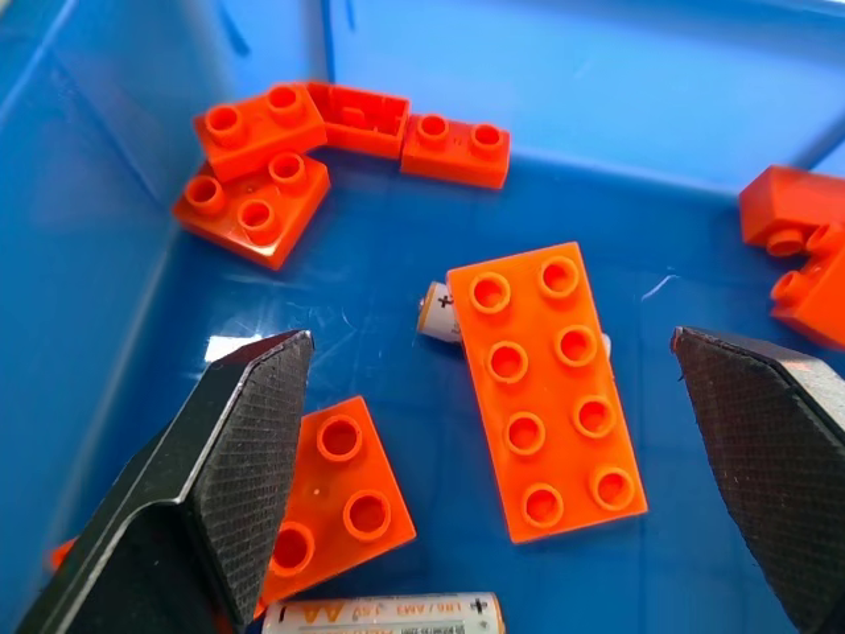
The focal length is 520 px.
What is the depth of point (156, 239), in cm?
14.1
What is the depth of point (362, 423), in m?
0.120
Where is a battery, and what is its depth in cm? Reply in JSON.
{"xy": [468, 613], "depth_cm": 11.0}
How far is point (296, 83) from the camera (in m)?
0.146
